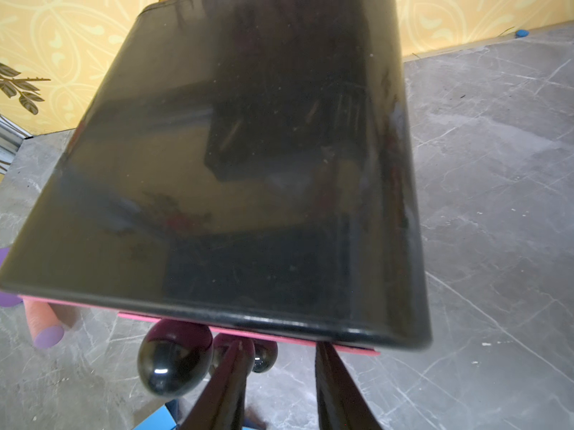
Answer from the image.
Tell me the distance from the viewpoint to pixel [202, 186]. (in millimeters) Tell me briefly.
Looking through the camera, pixel [202, 186] is about 100 mm away.
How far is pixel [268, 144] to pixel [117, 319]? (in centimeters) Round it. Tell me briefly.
The vector from pixel [268, 144] to pixel [117, 319] has a length of 30 cm.
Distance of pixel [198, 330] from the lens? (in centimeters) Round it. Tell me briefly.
Pixel [198, 330] sits 10 cm from the camera.
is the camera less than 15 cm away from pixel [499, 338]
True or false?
false
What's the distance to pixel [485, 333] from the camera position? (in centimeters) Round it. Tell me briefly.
The z-distance from the camera to pixel [485, 333] is 21 cm.
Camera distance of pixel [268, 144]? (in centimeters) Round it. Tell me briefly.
The z-distance from the camera to pixel [268, 144] is 10 cm.
